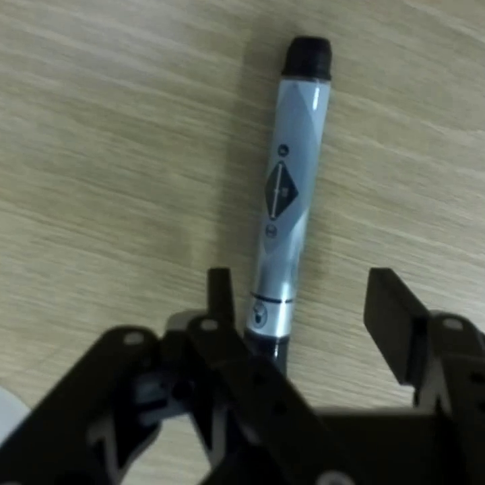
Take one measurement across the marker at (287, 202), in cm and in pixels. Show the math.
Physical span ≈ 1.5 cm
Opposite edges: (263, 199), (310, 206)
Span in pixels = sqrt((310 - 263)^2 + (206 - 199)^2) = 48 px
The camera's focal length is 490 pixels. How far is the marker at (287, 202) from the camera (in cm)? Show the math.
Depth = focal length * physical span / span in pixels = 490 * 1.5 / 48 = 15.3 cm
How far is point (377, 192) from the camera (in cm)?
17.5
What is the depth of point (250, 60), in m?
0.159
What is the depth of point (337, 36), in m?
0.159
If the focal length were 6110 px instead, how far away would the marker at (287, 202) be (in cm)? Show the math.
Depth = focal length * physical span / span in pixels = 6110 * 1.5 / 48 = 190.9 cm
